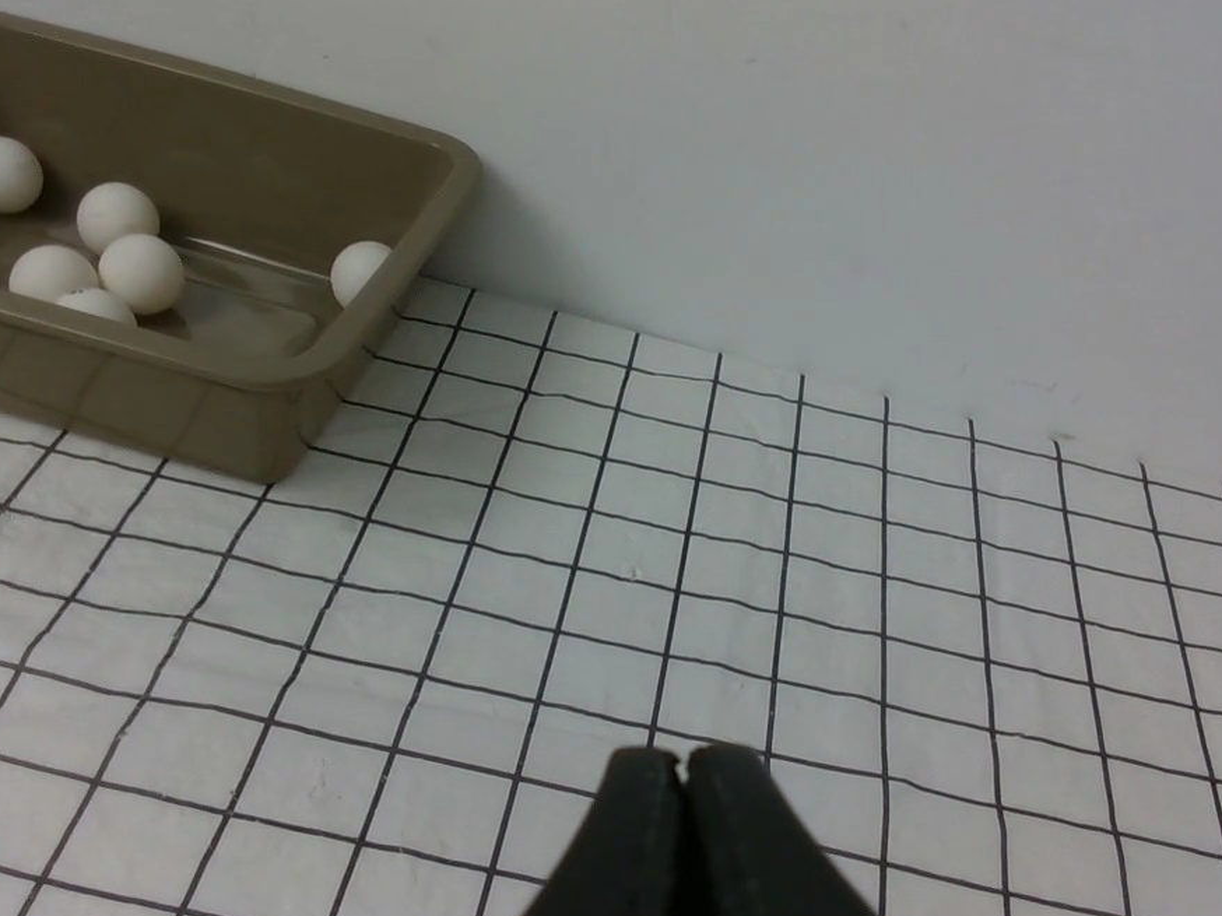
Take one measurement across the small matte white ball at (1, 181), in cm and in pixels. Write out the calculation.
Actual span ~ 4.0 cm
Edge pixels: (1, 136), (1, 213)
Span in the image = 213 - 136 = 77 px
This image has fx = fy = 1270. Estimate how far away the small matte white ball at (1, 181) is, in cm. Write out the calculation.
Distance = focal length * actual span / span in the image = 1270 * 4.0 / 77 = 66.0 cm
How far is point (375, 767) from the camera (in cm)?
47.8
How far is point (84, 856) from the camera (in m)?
0.434
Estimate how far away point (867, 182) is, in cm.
63.0
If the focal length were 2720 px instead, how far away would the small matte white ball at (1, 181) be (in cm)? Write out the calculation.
Distance = focal length * actual span / span in the image = 2720 * 4.0 / 77 = 141.3 cm
